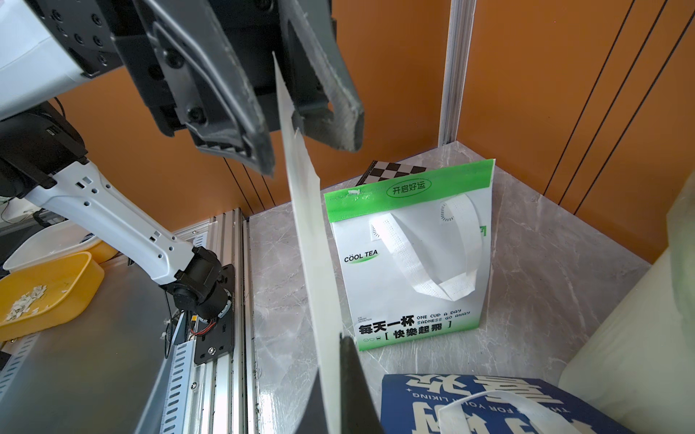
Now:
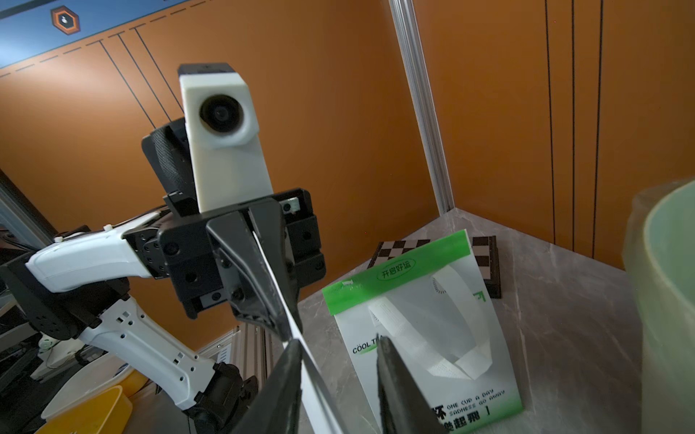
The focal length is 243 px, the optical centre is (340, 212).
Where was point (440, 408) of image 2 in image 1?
[410, 317]
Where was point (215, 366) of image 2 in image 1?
[194, 249]
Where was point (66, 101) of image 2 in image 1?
out of view
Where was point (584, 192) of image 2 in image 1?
[600, 149]
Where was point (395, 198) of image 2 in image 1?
[399, 116]
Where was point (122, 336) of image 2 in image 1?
[85, 204]
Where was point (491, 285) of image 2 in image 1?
hidden
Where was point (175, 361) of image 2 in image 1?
[151, 239]
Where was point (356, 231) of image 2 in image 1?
hidden
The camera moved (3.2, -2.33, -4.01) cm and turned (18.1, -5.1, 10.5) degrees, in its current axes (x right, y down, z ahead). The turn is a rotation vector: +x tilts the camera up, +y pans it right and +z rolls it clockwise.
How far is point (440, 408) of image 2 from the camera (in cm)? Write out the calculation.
In image 1: (410, 317)
Lens distortion: small, but non-square pixels can throw off triangulation
Estimated depth ≈ 33.0 cm
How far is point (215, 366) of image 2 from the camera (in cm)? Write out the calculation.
In image 1: (194, 249)
Lens distortion: small, but non-square pixels can throw off triangulation
Estimated depth ≈ 43.9 cm
